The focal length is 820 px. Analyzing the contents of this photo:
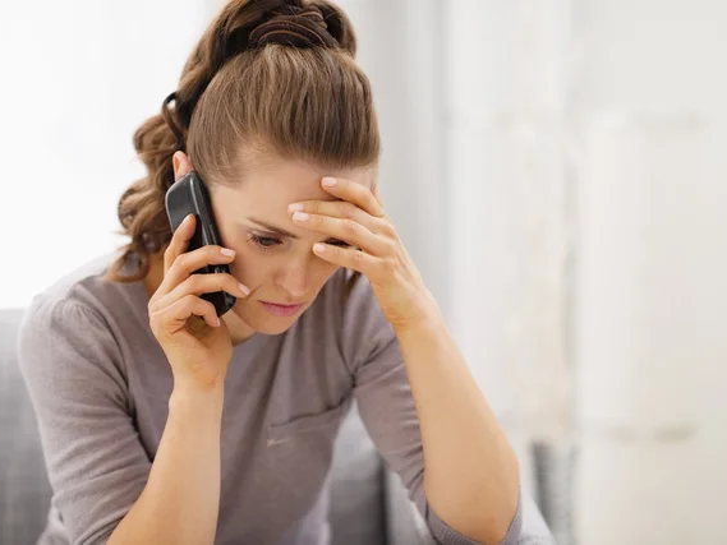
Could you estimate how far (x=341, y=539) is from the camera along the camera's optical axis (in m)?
1.45

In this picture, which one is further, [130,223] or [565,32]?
[565,32]

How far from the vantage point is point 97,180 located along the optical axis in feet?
5.96

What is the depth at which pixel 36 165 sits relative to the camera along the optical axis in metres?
1.79

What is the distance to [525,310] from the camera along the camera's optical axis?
73.5 inches

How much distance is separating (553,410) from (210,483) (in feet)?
3.59

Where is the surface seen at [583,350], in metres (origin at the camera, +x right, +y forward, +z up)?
(0.52, 1.93, -0.18)

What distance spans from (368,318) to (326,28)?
16.8 inches

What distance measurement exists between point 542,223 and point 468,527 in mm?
911

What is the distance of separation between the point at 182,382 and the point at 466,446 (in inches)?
14.6

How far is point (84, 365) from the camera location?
41.5 inches

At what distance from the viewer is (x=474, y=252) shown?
6.13ft

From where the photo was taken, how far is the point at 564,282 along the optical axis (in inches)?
73.1

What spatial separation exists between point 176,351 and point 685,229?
1.30 metres

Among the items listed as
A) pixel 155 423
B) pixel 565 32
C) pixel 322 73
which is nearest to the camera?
pixel 322 73

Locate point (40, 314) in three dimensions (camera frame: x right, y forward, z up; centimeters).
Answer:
(-42, 108, -6)

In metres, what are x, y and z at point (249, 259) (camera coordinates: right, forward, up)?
(-0.14, 0.98, 0.02)

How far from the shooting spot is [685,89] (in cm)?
181

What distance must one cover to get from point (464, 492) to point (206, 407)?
13.7 inches

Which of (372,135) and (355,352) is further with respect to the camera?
(355,352)

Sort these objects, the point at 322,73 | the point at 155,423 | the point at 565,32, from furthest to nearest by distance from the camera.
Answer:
the point at 565,32 → the point at 155,423 → the point at 322,73

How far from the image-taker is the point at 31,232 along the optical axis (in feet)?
5.94

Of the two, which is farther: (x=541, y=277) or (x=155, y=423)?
(x=541, y=277)
